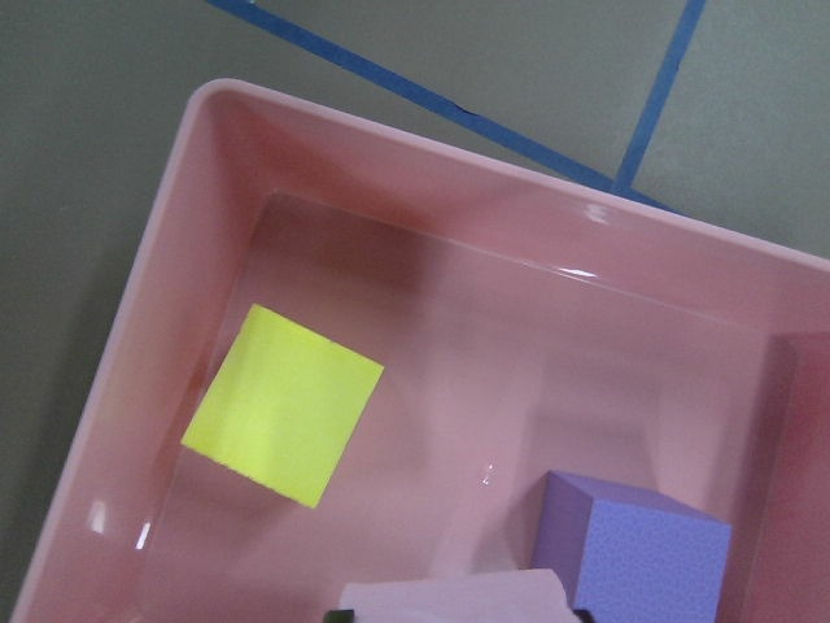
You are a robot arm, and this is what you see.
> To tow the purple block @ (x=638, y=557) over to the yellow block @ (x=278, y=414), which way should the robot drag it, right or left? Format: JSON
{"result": "left"}
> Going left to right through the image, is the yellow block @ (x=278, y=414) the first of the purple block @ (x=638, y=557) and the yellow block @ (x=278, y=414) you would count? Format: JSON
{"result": "yes"}
